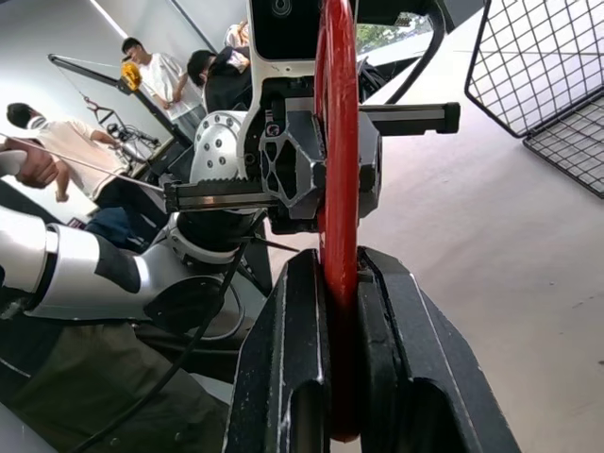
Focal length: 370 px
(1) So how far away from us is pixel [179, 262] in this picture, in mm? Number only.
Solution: 306
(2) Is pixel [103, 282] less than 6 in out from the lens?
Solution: no
